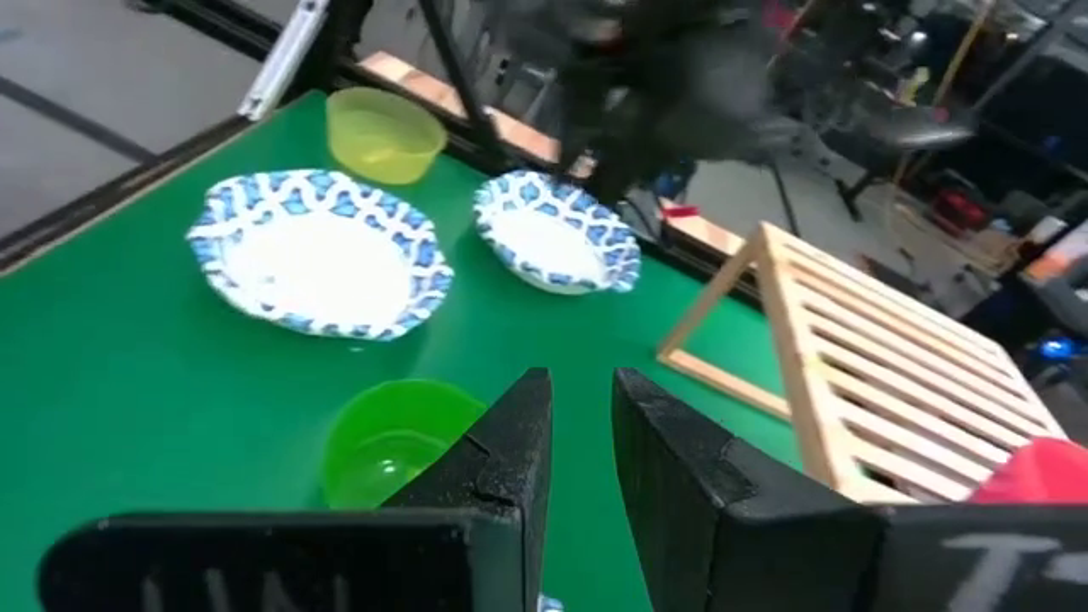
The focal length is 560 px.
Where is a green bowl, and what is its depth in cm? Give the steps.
Pixel: (405, 419)
Opposite edges: (323, 486), (450, 385)
Size in the image = √((450 - 323)² + (486 - 385)²) = 162 px
Real size ≈ 9.5 cm
Distance = focal length · real size / size in the image = 560 · 9.5 / 162 = 32.8 cm
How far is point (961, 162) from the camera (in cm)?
362.0
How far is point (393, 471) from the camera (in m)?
0.350
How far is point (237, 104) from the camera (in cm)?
56.0
